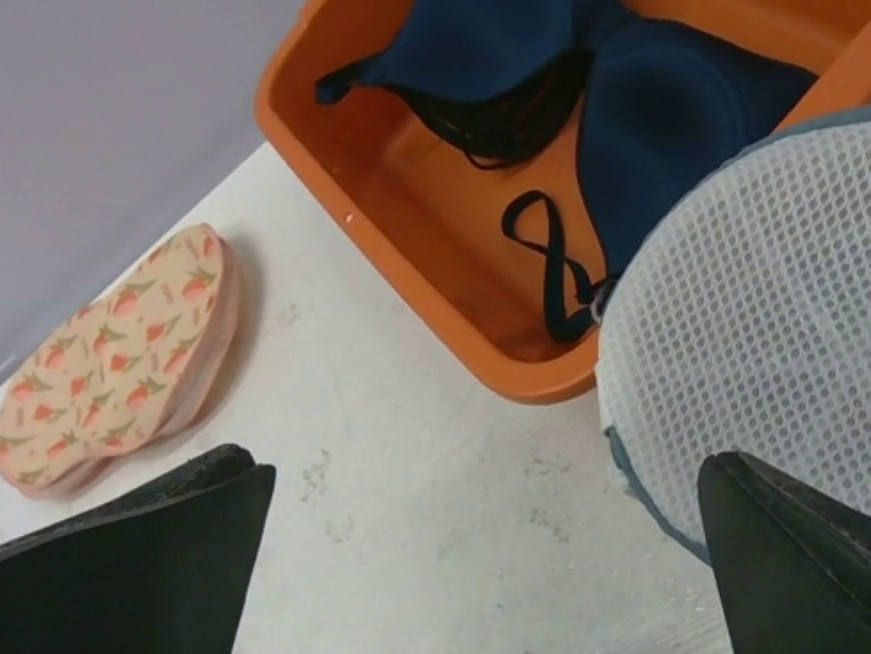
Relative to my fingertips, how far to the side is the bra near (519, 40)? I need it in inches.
right by 0.7in
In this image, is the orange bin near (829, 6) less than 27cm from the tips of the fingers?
no
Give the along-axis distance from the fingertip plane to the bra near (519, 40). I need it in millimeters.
around 368mm
